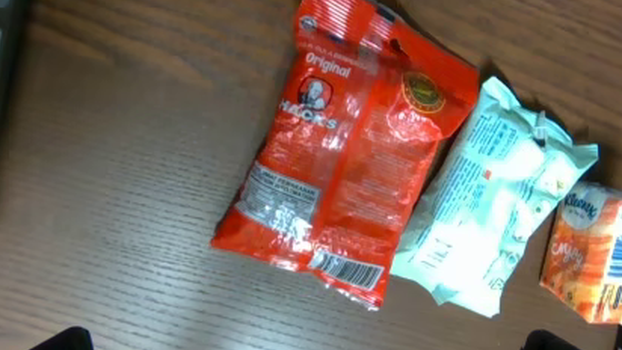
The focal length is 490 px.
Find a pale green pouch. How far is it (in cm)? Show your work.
Position in the image: (515, 165)
Edge pixels: (430, 292), (543, 117)
Size in the image = sqrt((543 - 430)^2 + (292 - 117)^2) = 208 px
Real size ≈ 12.5 cm
Distance from the camera = focal length * real size / size in the image = 490 * 12.5 / 208 = 29.4 cm
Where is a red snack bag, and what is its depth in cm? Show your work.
Position in the image: (381, 91)
Edge pixels: (304, 271), (400, 19)
Size in the image = sqrt((400 - 304)^2 + (271 - 19)^2) = 270 px
Real size ≈ 15.1 cm
Distance from the camera = focal length * real size / size in the image = 490 * 15.1 / 270 = 27.4 cm
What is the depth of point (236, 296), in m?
0.314
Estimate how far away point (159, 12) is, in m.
0.273
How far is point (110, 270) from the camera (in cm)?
30.4
